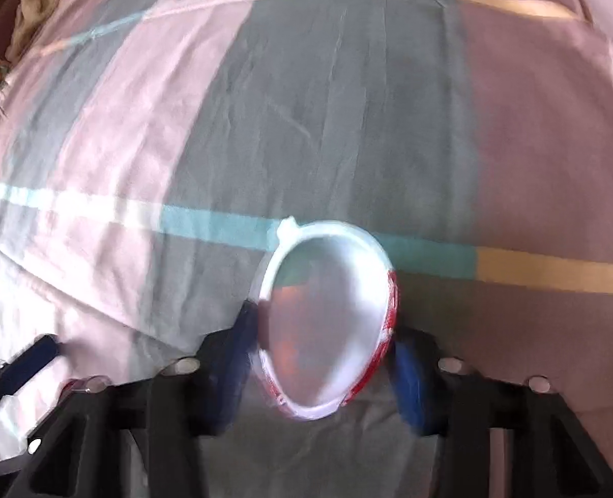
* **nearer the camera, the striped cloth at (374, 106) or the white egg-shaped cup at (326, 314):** The white egg-shaped cup.
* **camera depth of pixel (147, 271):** 0.150 m.
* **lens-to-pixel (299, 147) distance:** 0.149 m.
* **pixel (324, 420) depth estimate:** 0.119 m.
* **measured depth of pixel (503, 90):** 0.136 m.
